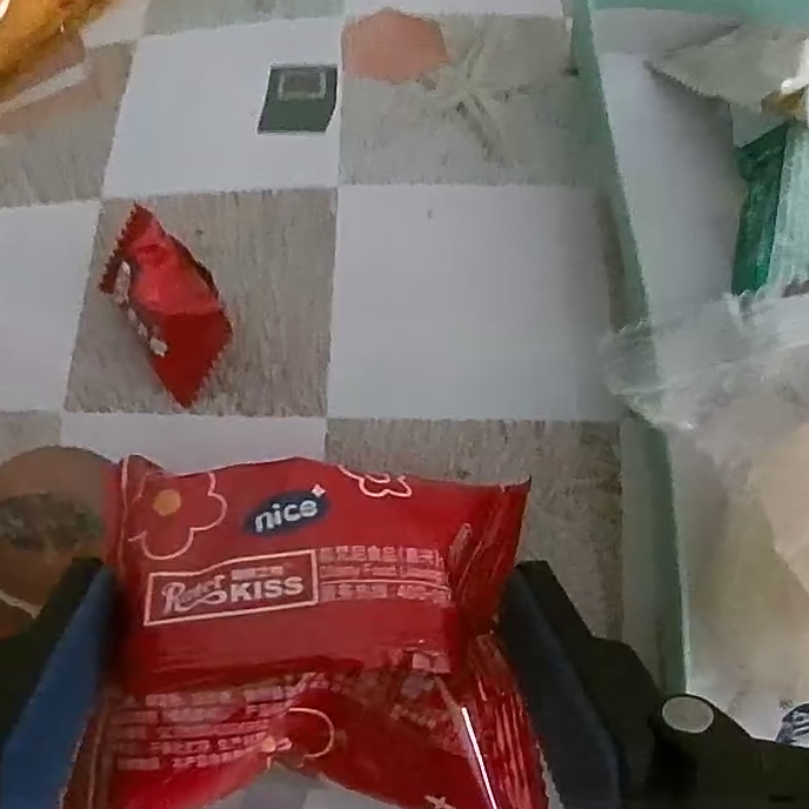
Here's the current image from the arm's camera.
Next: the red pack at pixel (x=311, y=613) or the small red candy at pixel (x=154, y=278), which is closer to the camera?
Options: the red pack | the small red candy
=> the red pack
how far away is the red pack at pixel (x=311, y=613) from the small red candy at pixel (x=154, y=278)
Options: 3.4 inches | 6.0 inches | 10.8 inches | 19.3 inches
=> 3.4 inches
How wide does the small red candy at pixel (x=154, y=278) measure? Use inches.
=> 0.8 inches
